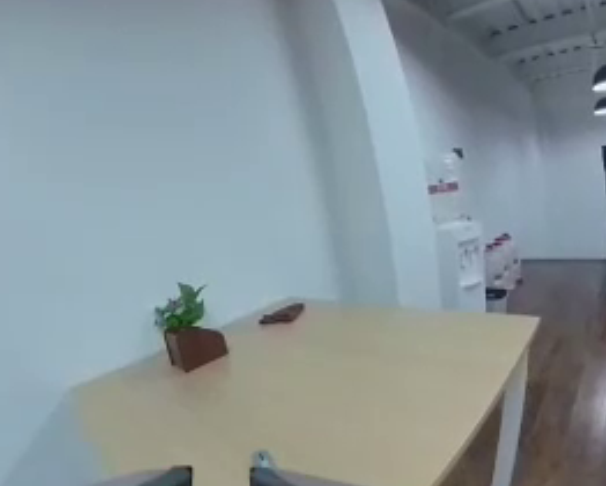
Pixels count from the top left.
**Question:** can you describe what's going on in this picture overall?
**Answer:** a light wood table stands against a white wall, with a small potted plant and a dark reddish-brown object on it. behind it, the room stretches back with a dark wood floor, a white water dispenser and some hanging lamps. parts of a gripper show at the bottom edge, near a small pale object on the table.

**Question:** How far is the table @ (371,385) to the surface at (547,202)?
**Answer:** 5.076 m

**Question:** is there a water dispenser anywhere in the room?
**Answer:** yes, there's a white water dispenser in the background.

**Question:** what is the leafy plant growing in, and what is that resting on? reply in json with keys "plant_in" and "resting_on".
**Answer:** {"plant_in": "brown planter", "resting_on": "table"}

